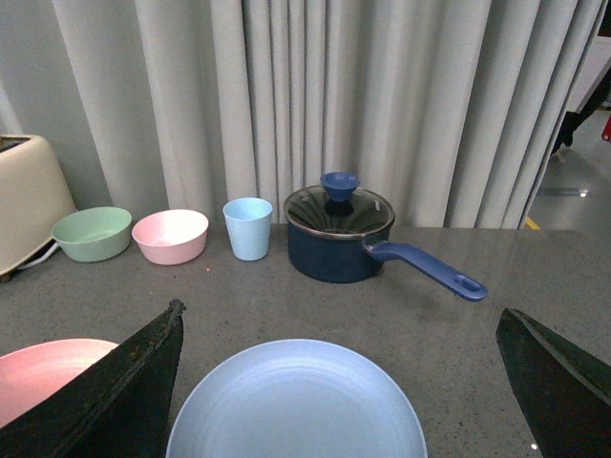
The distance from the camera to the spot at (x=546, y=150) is 64.9 centimeters.
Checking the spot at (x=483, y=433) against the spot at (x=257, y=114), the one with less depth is the spot at (x=483, y=433).
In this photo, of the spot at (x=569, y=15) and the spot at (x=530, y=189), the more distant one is the spot at (x=530, y=189).
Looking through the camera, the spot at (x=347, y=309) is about 52.6 centimeters away.
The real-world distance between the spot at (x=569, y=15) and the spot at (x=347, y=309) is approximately 51.6 centimeters.
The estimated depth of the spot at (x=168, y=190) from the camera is 69.8 centimeters.
